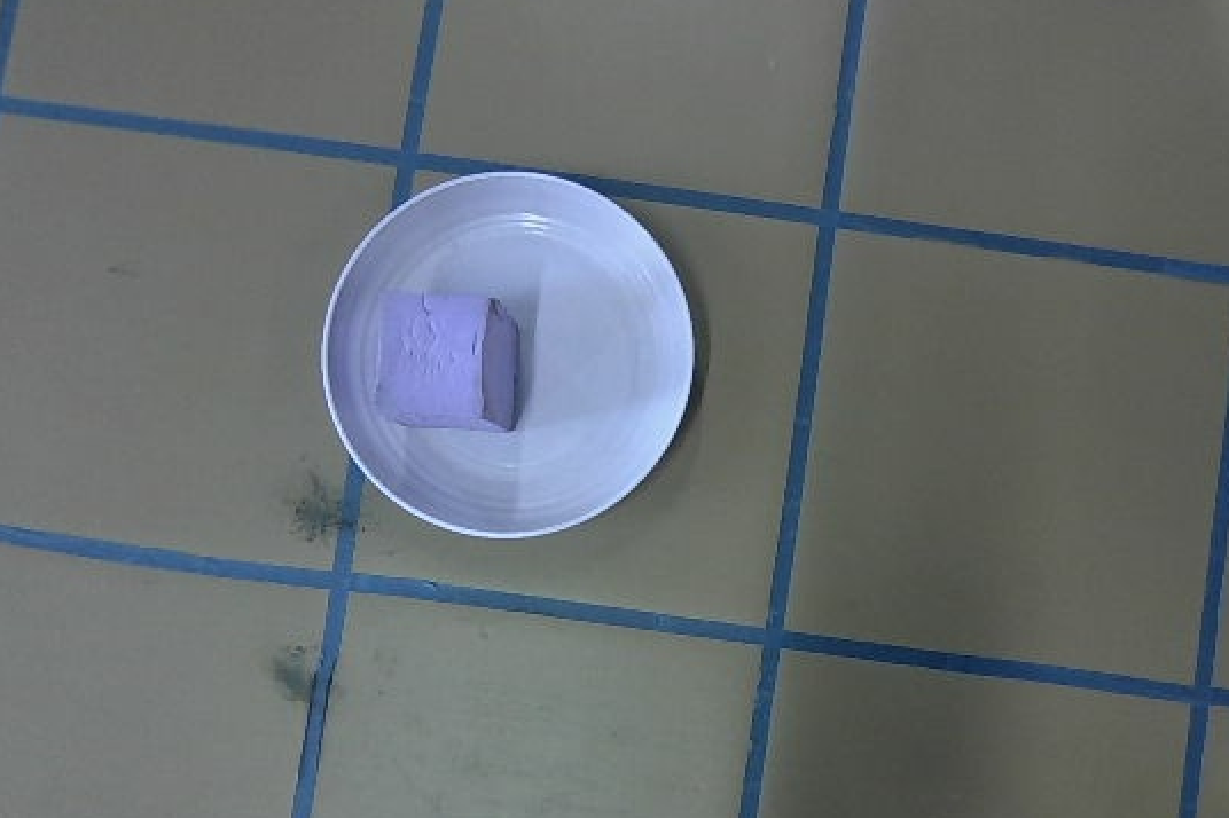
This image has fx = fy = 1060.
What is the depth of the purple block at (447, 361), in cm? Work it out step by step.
Real size ≈ 7.2 cm
Edge pixels: (378, 357), (516, 365)
Size in pixels = √((516 - 378)² + (365 - 357)²) = 138 px
Depth = focal length · real size / size in pixels = 1060 · 7.2 / 138 = 55.3 cm
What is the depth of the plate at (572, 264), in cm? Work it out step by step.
Real size ≈ 20.0 cm
Edge pixels: (322, 355), (693, 355)
Size in pixels = 693 - 322 = 371 px
Depth = focal length · real size / size in pixels = 1060 · 20.0 / 371 = 57.1 cm
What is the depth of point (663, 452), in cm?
56.6
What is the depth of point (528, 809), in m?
0.58
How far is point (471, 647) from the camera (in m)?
0.58
